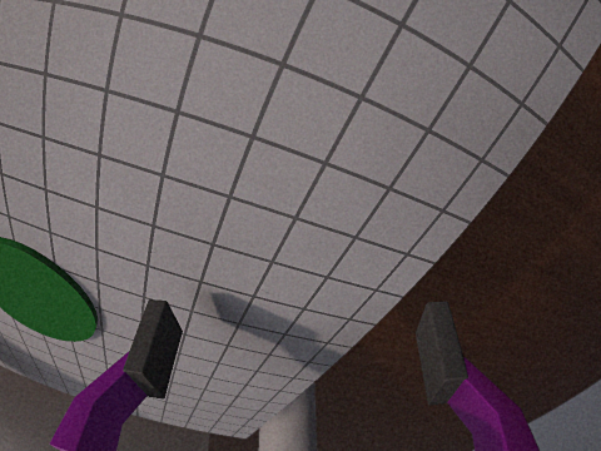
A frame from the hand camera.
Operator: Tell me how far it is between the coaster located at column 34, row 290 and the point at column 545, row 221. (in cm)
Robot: Around 149.3 centimeters
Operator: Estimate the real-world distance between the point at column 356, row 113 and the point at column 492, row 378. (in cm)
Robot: Around 271.4 centimeters
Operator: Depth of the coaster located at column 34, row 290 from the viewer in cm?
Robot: Around 15.1 centimeters
